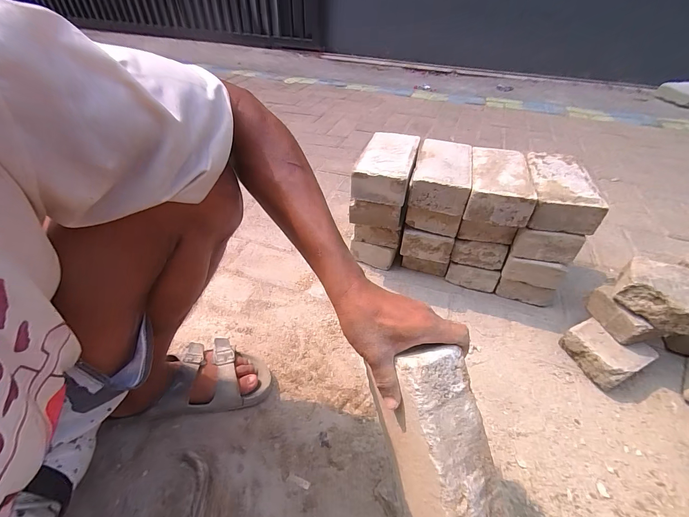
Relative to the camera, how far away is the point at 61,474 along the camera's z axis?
0.319 m

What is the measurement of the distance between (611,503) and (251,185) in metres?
0.630

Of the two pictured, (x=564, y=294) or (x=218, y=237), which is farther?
(x=564, y=294)

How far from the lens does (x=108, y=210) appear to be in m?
0.232

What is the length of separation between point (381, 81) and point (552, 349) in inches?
73.63

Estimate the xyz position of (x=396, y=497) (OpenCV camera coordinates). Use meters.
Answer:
(0.063, 0.290, 0.371)

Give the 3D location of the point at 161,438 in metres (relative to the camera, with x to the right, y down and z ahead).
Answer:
(-0.284, 0.279, 0.474)

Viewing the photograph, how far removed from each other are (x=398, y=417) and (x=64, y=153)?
337mm

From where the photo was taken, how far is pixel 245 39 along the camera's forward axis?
2106 millimetres

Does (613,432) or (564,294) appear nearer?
(613,432)

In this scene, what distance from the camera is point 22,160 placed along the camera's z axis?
165 mm

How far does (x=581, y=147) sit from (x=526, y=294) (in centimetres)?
93.1

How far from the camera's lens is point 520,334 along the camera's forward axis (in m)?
0.607

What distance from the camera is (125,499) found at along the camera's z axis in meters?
0.420

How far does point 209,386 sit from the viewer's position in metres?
0.482

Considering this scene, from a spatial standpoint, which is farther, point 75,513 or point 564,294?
point 564,294

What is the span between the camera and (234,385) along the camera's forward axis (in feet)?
1.645

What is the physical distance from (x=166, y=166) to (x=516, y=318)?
664 mm

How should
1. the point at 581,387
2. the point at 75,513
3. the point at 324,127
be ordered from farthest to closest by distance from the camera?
the point at 324,127 → the point at 581,387 → the point at 75,513

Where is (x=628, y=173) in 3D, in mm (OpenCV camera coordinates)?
(967, -291, 1042)

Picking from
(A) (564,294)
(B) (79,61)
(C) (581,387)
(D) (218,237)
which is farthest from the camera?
(A) (564,294)

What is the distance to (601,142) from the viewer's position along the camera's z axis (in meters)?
1.214

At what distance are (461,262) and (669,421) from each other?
411 mm
